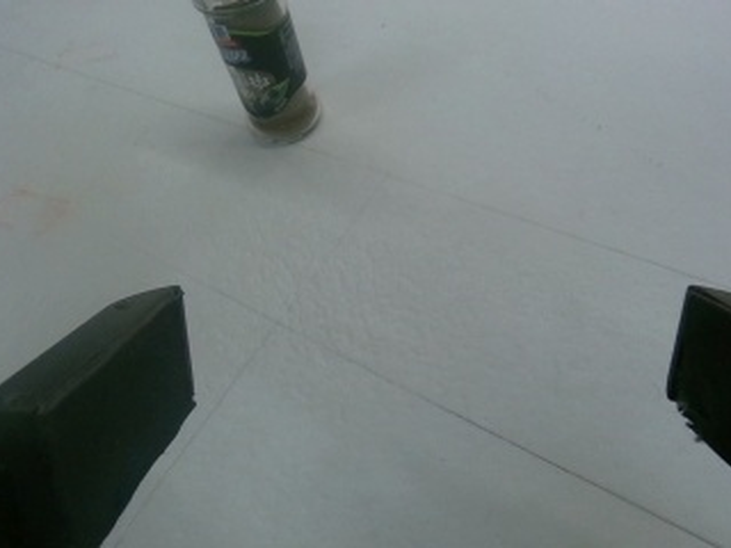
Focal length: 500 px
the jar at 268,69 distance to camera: 0.234 meters
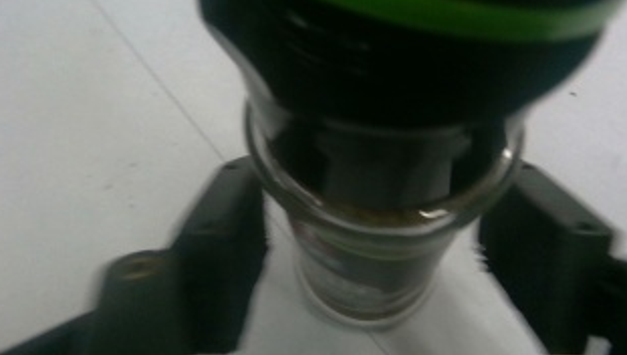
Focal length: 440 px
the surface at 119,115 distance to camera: 0.168 meters
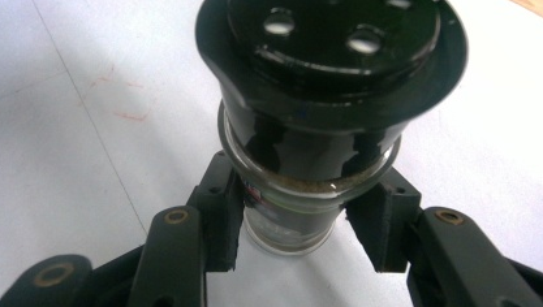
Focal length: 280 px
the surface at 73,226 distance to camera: 0.129 meters
